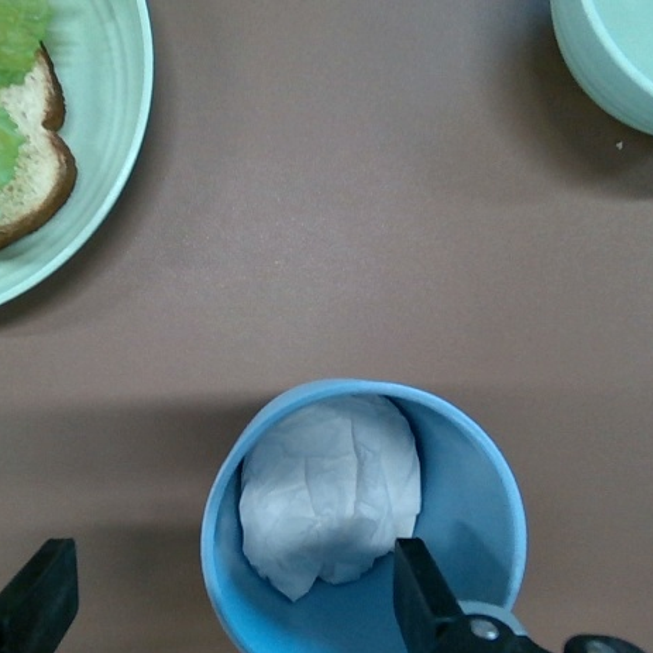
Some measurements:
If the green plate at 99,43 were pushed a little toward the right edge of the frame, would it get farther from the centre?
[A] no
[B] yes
A
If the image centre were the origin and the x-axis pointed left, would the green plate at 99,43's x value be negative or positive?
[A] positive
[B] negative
A
